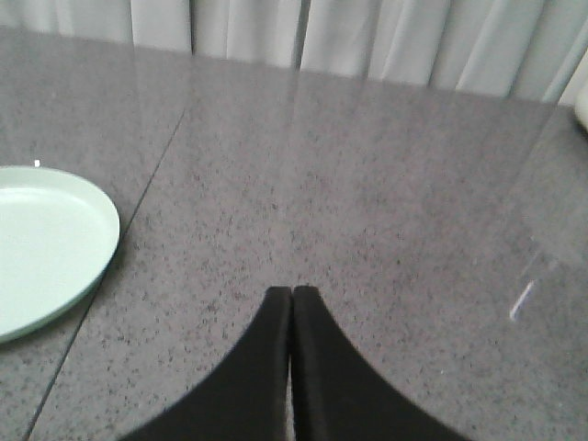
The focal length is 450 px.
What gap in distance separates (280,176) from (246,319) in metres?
0.188

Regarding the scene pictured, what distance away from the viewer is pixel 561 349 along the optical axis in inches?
13.84

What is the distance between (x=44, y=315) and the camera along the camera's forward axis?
29.5cm

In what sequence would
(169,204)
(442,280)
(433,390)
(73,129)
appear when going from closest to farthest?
(433,390) < (442,280) < (169,204) < (73,129)

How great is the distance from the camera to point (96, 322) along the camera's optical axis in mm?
317

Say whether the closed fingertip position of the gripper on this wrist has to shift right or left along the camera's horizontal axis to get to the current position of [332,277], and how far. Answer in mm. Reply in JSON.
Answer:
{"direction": "right", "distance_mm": 33}

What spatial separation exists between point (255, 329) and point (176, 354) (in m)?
0.239

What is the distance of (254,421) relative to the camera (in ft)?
0.200

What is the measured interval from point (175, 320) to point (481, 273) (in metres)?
0.268

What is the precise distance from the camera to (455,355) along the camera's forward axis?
0.335 meters

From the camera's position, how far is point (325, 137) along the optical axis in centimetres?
56.3

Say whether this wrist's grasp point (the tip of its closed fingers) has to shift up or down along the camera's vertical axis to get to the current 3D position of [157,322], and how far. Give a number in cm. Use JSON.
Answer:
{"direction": "down", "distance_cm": 5.4}

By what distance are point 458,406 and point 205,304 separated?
19.0cm

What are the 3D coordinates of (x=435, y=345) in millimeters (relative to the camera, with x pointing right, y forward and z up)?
(107, 339, -105)

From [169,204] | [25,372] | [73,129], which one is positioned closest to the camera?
[25,372]

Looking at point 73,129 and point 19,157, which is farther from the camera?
point 73,129

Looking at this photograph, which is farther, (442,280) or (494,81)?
(494,81)

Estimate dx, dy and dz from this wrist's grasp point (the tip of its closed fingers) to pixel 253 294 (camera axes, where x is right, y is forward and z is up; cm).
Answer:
(-3.1, 23.4, -4.0)

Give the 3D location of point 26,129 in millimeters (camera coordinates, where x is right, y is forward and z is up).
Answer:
(-284, 487, 81)

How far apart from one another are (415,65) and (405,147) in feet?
0.744

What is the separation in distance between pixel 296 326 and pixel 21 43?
28.54 inches

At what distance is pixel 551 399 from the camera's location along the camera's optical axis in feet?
1.038

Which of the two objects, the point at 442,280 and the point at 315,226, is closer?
the point at 442,280

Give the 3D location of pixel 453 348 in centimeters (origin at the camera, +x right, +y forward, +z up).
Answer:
(12.0, 33.9, -10.7)

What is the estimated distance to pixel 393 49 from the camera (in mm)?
711

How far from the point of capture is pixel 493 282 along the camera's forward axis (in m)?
0.400

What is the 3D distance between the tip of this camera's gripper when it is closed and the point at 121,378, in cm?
21.6
